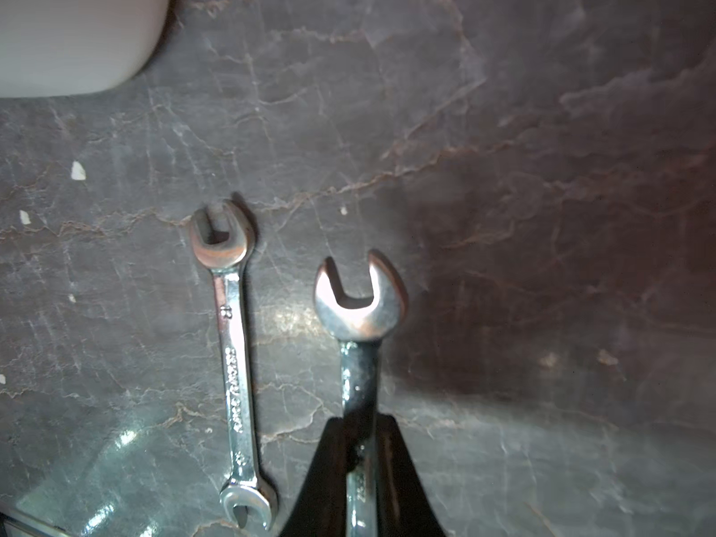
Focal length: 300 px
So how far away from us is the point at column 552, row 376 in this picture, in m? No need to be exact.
0.10
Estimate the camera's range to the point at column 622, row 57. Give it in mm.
77
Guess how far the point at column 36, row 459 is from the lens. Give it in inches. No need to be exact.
8
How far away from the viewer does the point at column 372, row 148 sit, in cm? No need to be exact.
10
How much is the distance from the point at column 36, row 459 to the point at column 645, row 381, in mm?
339
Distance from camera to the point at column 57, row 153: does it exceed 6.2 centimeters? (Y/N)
Y
